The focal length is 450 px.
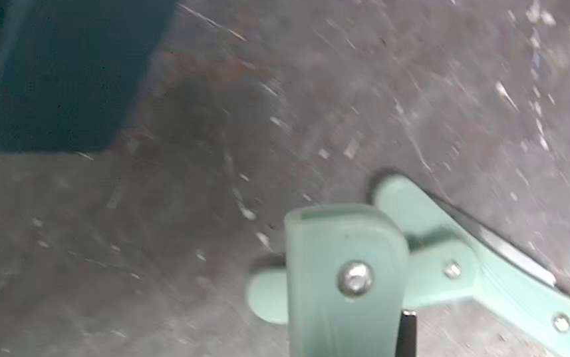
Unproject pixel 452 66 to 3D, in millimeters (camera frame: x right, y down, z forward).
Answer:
(70, -43, 176)

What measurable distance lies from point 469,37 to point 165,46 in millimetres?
133

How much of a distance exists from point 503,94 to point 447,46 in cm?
2.9

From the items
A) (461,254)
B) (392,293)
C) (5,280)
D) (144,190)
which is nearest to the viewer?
(392,293)

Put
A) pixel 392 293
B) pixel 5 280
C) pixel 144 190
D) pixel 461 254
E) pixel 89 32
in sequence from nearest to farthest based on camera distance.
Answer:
pixel 392 293
pixel 461 254
pixel 89 32
pixel 144 190
pixel 5 280

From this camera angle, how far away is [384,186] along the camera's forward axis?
177 millimetres

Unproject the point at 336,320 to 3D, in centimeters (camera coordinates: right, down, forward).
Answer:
(0.9, 2.2, 7.2)

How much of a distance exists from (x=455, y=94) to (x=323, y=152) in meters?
0.059

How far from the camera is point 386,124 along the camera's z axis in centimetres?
18.4

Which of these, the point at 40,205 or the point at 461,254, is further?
the point at 40,205

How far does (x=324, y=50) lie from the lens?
0.627 ft

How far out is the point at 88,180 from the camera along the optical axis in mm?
223

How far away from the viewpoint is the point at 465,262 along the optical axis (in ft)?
0.515

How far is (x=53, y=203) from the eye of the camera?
229 millimetres

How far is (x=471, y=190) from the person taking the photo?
0.174m

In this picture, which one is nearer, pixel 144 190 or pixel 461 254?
pixel 461 254

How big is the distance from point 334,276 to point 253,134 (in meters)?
0.136

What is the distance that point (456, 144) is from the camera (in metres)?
0.176

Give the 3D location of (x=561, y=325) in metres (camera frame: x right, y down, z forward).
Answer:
(0.108, 0.054, 0.159)

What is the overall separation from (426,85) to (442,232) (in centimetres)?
5.7

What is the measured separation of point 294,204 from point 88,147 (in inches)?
3.62

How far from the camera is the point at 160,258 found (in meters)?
0.213
